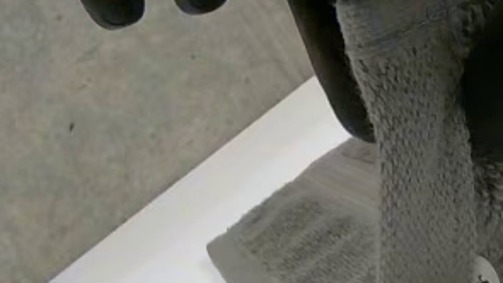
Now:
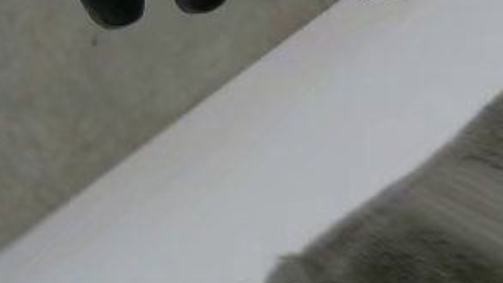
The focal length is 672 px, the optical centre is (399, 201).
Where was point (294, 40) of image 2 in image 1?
[266, 117]
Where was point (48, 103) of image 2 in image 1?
[25, 187]
